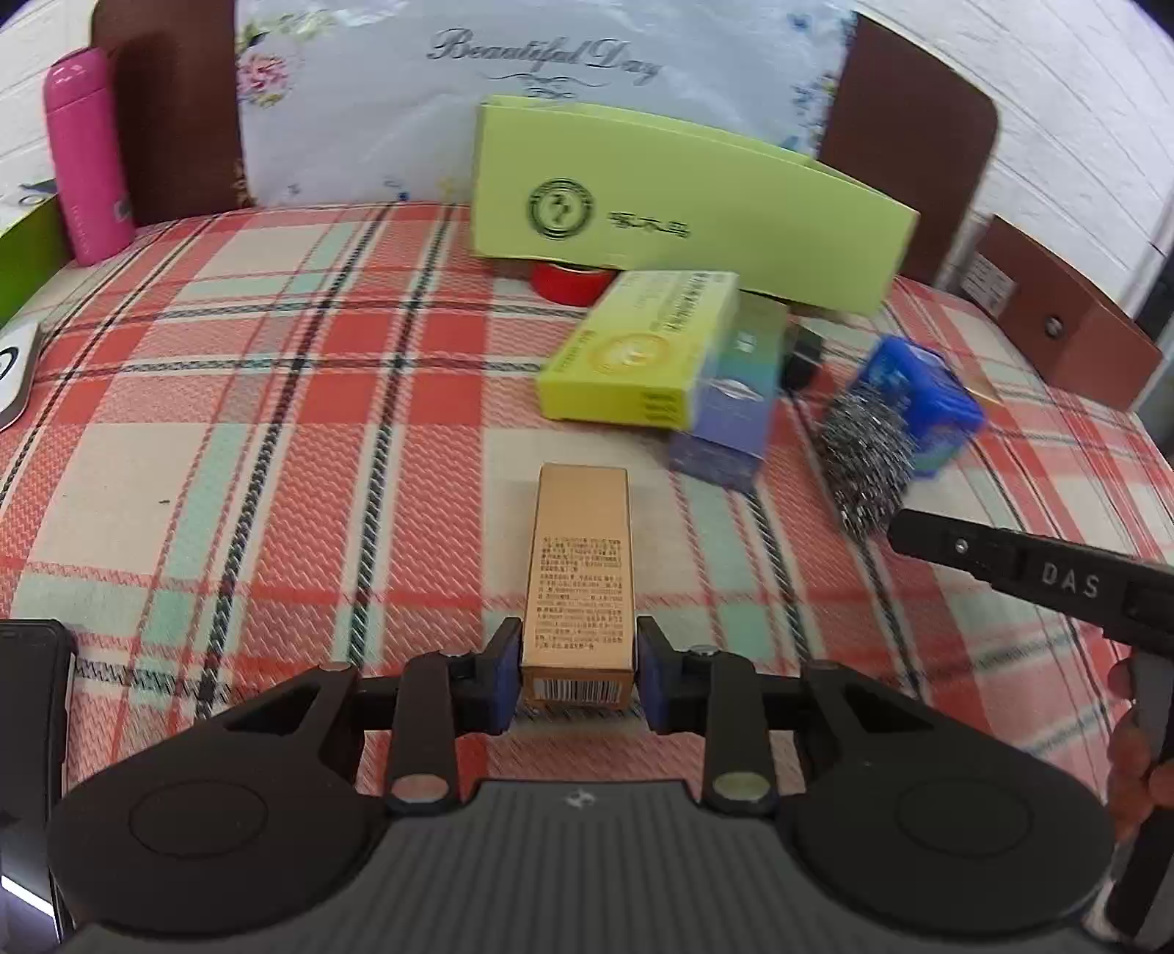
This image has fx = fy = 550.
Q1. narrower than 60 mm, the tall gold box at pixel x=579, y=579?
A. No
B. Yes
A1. B. Yes

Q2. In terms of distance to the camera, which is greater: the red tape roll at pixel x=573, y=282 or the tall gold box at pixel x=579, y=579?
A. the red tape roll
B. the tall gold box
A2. A. the red tape roll

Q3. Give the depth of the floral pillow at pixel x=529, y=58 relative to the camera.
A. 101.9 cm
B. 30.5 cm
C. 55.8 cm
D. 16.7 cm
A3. B. 30.5 cm

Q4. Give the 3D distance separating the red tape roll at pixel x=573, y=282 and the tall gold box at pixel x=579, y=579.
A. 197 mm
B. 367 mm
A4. A. 197 mm

